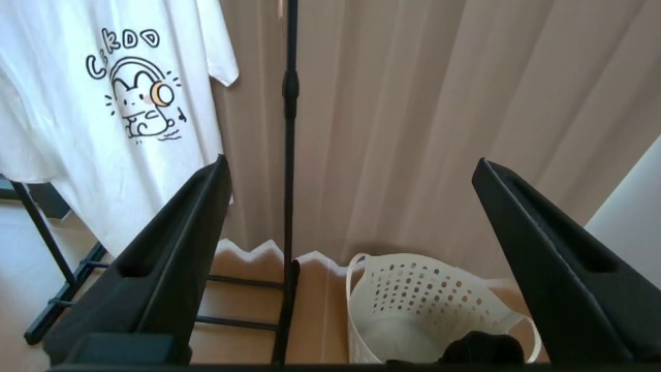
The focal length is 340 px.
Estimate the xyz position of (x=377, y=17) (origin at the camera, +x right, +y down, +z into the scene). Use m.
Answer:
(0.110, -0.377, 0.741)

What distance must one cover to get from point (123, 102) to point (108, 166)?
13.4cm

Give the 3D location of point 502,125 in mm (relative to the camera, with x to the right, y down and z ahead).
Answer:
(462, -160, 881)

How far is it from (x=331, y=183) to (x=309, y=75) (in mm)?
357

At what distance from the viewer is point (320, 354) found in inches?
40.68

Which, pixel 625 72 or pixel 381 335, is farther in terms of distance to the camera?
pixel 381 335

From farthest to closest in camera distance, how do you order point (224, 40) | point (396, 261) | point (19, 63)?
point (396, 261) > point (224, 40) > point (19, 63)

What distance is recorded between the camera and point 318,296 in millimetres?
1196

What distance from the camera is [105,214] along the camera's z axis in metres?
0.713

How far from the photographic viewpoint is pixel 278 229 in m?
1.238

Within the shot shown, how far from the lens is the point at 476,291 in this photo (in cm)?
92.6

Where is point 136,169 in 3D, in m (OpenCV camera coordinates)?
(-0.415, -0.035, 0.721)

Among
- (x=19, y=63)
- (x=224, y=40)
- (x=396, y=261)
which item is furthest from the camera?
(x=396, y=261)

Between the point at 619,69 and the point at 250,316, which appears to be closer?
the point at 619,69

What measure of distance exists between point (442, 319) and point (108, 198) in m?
0.972

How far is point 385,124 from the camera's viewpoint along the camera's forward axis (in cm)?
89.4

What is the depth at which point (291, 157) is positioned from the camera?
0.735 metres

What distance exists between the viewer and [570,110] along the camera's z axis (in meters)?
0.847

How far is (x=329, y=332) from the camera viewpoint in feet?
3.585

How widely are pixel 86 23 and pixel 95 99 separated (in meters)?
0.127

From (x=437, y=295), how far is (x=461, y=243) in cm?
25.3

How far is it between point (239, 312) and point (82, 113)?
2.533 ft

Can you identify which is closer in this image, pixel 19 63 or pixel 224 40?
pixel 19 63
